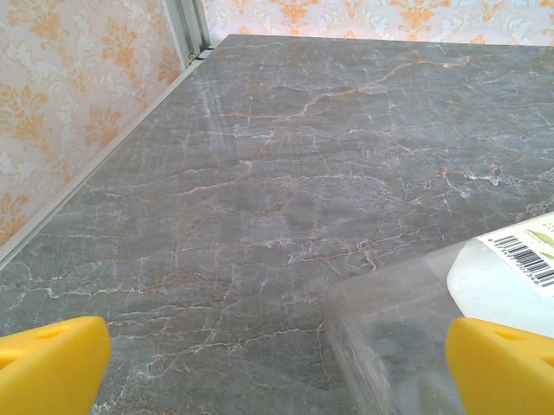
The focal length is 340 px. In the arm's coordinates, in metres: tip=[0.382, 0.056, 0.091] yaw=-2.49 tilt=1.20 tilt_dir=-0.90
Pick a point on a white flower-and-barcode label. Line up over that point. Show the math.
White flower-and-barcode label: pixel (524, 244)
Going straight down, the gripper lands at: (289, 407)
Offset right in the image ≈ 0.101 m
Offset up in the image ≈ 0.046 m
Image right, in the arm's axes = (cos(yaw), sin(yaw)) = (cos(-2.49), sin(-2.49)) = (-0.795, -0.606)
Image up, in the arm's axes = (-sin(yaw), cos(yaw)) = (0.606, -0.795)
Move = offset right × image right + offset up × image up = 0.101 × (-0.795, -0.606) + 0.046 × (0.606, -0.795) = (-0.052, -0.098) m
New position = tip + move = (0.382, 0.056) + (-0.052, -0.098) = (0.330, -0.042) m
Length of the move = √((-0.052)² + (-0.098)²) = 0.111 m
Lined up to begin with (within 0.02 m)? 0.111 ≥ 0.02, so no
